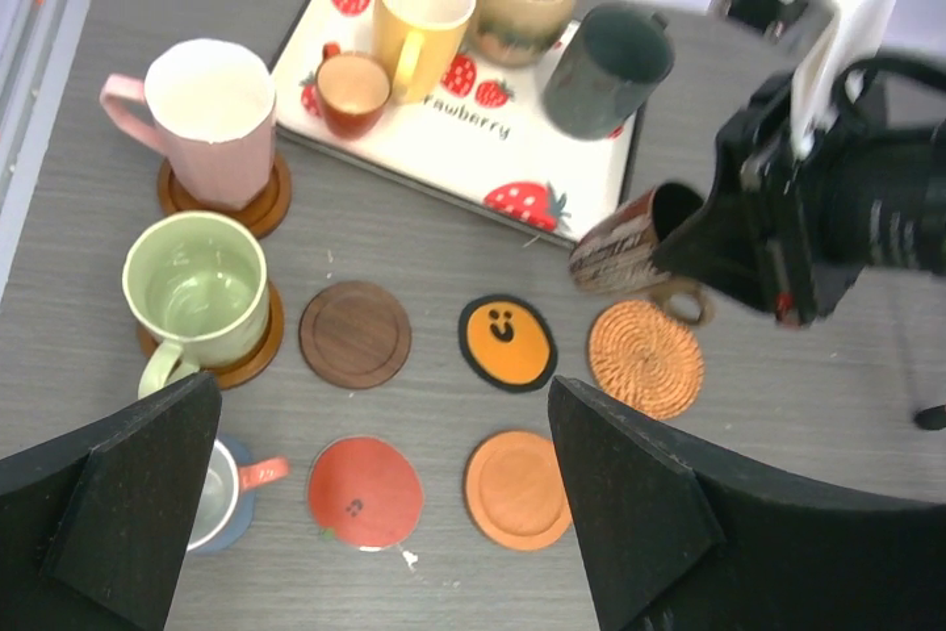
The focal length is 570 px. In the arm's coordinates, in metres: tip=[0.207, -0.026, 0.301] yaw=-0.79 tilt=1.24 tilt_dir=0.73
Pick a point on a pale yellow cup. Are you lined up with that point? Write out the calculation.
Pale yellow cup: at (422, 59)
Where the gripper would land if lowered straight down: (321, 479)
Offset right in the picture ≈ 0.065 m
Offset up in the picture ≈ 0.333 m
Picture right, in the arm's axes = (cos(yaw), sin(yaw)) = (cos(-0.79), sin(-0.79)) = (0.704, -0.710)
Picture up, in the arm's axes = (-sin(yaw), cos(yaw)) = (0.710, 0.704)
Move = offset right * picture right + offset up * picture up = 0.065 * (0.704, -0.710) + 0.333 * (0.710, 0.704) = (0.282, 0.188) m
Target = tip + move = (0.207, -0.026) + (0.282, 0.188) = (0.489, 0.162) m
Distance to move = sqrt(0.282^2 + 0.188^2) = 0.339 m
Lined up (within 0.02 m)? 0.339 >= 0.02, so no
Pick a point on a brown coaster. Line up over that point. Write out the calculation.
Brown coaster: at (356, 331)
Where the gripper would land if lowered straight down: (321, 479)
Offset right in the picture ≈ 0.024 m
Offset up in the picture ≈ 0.115 m
Picture right, in the arm's axes = (cos(yaw), sin(yaw)) = (cos(-0.79), sin(-0.79)) = (0.704, -0.710)
Picture up, in the arm's axes = (-sin(yaw), cos(yaw)) = (0.710, 0.704)
Move = offset right * picture right + offset up * picture up = 0.024 * (0.704, -0.710) + 0.115 * (0.710, 0.704) = (0.099, 0.064) m
Target = tip + move = (0.207, -0.026) + (0.099, 0.064) = (0.306, 0.038) m
Distance to move = sqrt(0.099^2 + 0.064^2) = 0.118 m
Already lined up (within 0.02 m)? 0.118 >= 0.02, so no
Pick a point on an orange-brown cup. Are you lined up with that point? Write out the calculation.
Orange-brown cup: at (352, 79)
Where the gripper would land if lowered straight down: (321, 479)
Offset right in the picture ≈ 0.008 m
Offset up in the picture ≈ 0.318 m
Picture right, in the arm's axes = (cos(yaw), sin(yaw)) = (cos(-0.79), sin(-0.79)) = (0.704, -0.710)
Picture up, in the arm's axes = (-sin(yaw), cos(yaw)) = (0.710, 0.704)
Move = offset right * picture right + offset up * picture up = 0.008 * (0.704, -0.710) + 0.318 * (0.710, 0.704) = (0.231, 0.218) m
Target = tip + move = (0.207, -0.026) + (0.231, 0.218) = (0.438, 0.192) m
Distance to move = sqrt(0.231^2 + 0.218^2) = 0.318 m
Lined up (within 0.02 m)? 0.318 >= 0.02, so no
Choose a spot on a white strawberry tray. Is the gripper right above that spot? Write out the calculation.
White strawberry tray: at (472, 145)
Where the gripper would land if lowered straight down: (321, 479)
Offset right in the picture ≈ 0.129 m
Offset up in the picture ≈ 0.307 m
Picture right, in the arm's axes = (cos(yaw), sin(yaw)) = (cos(-0.79), sin(-0.79)) = (0.704, -0.710)
Picture up, in the arm's axes = (-sin(yaw), cos(yaw)) = (0.710, 0.704)
Move = offset right * picture right + offset up * picture up = 0.129 * (0.704, -0.710) + 0.307 * (0.710, 0.704) = (0.309, 0.125) m
Target = tip + move = (0.207, -0.026) + (0.309, 0.125) = (0.516, 0.099) m
Distance to move = sqrt(0.309^2 + 0.125^2) = 0.333 m
Lined up (within 0.02 m)? 0.333 >= 0.02, so no
